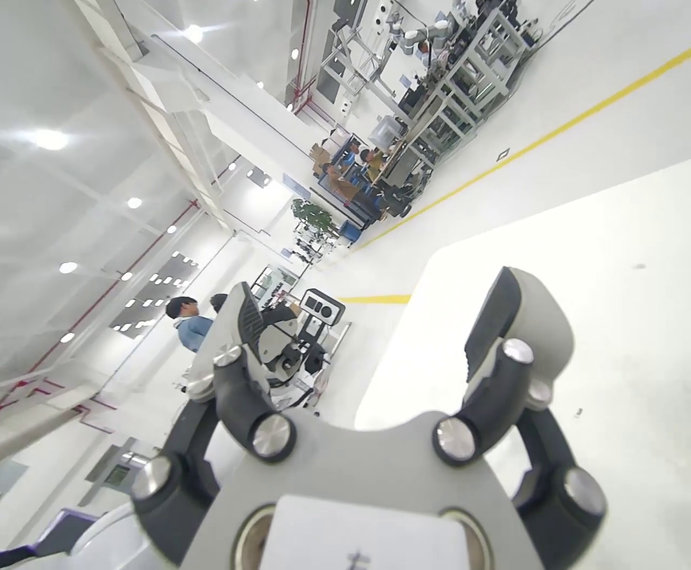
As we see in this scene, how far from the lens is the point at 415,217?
11.633 feet

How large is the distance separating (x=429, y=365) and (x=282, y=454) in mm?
530

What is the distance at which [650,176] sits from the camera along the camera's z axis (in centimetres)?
38.4

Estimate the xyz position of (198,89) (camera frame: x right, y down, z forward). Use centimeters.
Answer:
(-303.4, -321.5, 436.5)

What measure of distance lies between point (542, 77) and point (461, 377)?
12.474 feet

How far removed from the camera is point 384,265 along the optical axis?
339.4 cm

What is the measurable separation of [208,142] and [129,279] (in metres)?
3.984

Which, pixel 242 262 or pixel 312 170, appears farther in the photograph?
pixel 242 262

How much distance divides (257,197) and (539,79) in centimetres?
693.5

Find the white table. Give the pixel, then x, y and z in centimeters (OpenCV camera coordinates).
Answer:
(620, 243), at (37.9, -3.5, 35.9)

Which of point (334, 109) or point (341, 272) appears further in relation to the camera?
point (334, 109)

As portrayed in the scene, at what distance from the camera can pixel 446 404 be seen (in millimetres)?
431

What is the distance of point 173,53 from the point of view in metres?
4.152

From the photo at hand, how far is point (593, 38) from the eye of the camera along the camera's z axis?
232.7 centimetres

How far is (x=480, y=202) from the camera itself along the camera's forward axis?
7.340 feet

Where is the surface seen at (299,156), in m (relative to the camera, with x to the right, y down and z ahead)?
(-1.393, -2.287, 4.989)

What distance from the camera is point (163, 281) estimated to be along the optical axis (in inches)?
251.64

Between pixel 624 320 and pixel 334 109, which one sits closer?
pixel 624 320
